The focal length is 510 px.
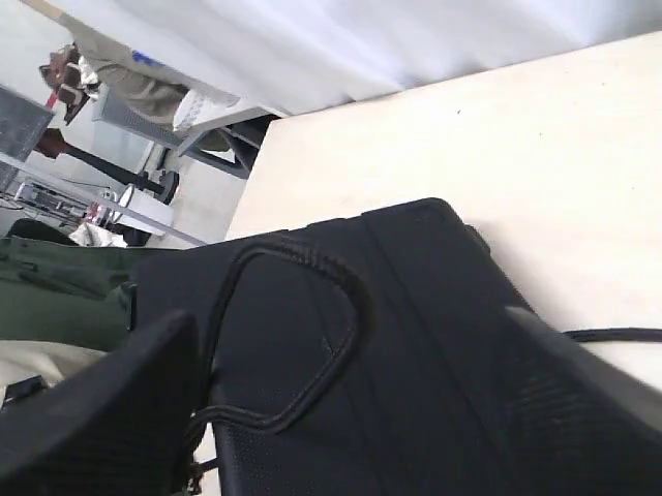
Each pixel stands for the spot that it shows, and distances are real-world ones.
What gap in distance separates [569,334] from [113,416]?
0.910 ft

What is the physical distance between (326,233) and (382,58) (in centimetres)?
22.4

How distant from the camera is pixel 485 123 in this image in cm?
40.6

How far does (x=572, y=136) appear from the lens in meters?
0.344

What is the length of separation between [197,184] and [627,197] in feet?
8.215

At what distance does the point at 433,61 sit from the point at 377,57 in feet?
0.184

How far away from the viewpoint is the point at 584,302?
11.58 inches

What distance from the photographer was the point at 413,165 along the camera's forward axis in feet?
1.475

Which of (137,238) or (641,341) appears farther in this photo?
(137,238)

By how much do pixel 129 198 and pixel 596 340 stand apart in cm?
270.3

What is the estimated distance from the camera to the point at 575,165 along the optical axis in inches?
13.10

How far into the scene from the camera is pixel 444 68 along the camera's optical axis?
1.504ft

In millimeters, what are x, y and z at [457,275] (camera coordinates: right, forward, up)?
(73, 292, -28)

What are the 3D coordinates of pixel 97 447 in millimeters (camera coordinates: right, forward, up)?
(-28, 62, -27)

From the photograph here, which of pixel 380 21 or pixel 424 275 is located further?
pixel 380 21

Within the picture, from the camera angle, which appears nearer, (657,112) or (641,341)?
(641,341)

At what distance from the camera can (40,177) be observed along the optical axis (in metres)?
1.267

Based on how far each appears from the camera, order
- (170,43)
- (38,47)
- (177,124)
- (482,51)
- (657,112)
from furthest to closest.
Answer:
(38,47)
(177,124)
(170,43)
(482,51)
(657,112)

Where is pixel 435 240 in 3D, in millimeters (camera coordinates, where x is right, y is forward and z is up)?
(65, 312, -8)

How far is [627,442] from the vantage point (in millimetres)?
65

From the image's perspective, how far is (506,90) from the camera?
0.404 metres

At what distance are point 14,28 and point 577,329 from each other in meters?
3.964

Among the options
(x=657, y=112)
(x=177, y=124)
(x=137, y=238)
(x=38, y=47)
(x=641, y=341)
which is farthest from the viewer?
(x=38, y=47)
